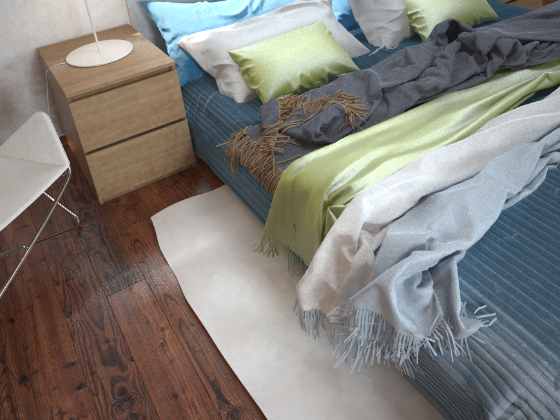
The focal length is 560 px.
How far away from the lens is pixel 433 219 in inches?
57.8

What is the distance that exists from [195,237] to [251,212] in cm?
23

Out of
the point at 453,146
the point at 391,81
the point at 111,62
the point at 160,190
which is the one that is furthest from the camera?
the point at 160,190

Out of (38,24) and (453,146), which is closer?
(453,146)

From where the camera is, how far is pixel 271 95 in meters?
2.20

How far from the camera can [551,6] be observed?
8.23 feet

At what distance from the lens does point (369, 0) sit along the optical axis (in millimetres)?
2593

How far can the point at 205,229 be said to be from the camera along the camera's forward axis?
2.12 metres

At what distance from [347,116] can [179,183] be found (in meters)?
0.82

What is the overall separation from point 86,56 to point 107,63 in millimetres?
126

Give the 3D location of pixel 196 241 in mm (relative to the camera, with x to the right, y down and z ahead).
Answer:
(-301, 107, 2083)

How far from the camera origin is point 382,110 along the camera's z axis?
1.99m

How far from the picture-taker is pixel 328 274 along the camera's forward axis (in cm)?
153

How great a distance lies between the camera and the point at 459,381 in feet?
4.36

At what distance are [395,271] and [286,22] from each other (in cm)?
146

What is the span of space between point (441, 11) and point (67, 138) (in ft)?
6.16

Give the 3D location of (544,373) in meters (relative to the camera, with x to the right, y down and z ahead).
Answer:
(0.54, 0.33, 1.23)

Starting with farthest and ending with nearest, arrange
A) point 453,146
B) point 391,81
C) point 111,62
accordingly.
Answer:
point 111,62 > point 391,81 > point 453,146

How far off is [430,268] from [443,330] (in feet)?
0.56

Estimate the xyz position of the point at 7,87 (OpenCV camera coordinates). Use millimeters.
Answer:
(-1232, -546, 2502)

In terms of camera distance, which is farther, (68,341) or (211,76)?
(211,76)

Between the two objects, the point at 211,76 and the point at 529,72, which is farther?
the point at 211,76

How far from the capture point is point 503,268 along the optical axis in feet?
4.75
